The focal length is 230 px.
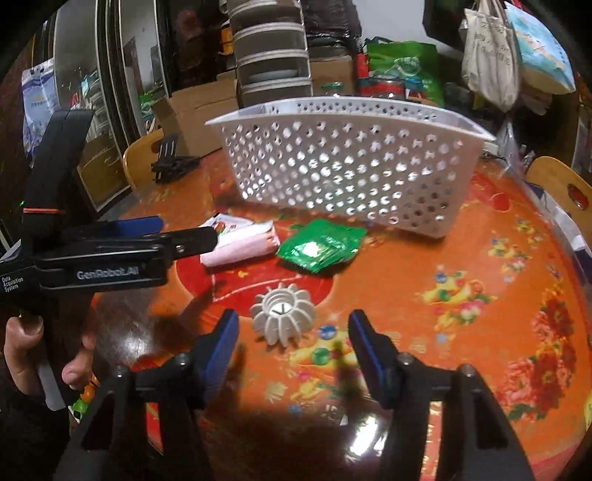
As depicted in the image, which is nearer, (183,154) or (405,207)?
(405,207)

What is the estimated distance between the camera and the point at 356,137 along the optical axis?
164mm

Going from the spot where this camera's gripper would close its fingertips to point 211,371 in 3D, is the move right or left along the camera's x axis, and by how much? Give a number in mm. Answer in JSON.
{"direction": "left", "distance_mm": 32}

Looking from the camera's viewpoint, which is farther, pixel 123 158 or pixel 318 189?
pixel 123 158

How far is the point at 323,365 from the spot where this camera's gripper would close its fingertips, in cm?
4.5

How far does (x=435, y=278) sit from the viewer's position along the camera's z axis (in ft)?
0.584

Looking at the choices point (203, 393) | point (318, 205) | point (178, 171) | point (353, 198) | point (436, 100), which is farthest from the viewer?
point (436, 100)

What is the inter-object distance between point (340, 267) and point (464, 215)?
20.1 centimetres

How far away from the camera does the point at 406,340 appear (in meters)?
0.143

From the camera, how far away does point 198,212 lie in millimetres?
312

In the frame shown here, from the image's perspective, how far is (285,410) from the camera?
0.120 metres

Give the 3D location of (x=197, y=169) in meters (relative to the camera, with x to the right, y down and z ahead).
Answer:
(-0.223, -0.196, 0.469)

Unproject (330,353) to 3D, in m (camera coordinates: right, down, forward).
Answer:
(0.026, 0.069, 0.147)

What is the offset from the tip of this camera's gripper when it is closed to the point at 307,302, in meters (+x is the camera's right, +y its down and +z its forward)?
(0.008, -0.004, 0.020)

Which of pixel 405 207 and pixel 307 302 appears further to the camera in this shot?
pixel 405 207

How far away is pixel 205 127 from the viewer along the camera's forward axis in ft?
1.640

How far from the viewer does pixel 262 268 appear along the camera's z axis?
0.215 meters

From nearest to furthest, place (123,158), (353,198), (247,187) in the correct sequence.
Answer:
1. (353,198)
2. (247,187)
3. (123,158)

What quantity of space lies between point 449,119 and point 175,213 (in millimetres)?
445

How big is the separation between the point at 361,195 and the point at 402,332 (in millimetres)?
132

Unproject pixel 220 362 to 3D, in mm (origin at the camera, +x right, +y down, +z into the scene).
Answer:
(-31, 46, 85)

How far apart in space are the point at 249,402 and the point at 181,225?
0.251m

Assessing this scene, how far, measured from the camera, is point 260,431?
11.0cm

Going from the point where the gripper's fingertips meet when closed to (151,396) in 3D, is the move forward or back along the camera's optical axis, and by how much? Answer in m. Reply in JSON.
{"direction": "back", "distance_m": 0.070}

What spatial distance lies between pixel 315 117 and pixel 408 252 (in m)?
0.153

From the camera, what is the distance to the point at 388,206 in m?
0.202

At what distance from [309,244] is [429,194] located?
12.1 centimetres
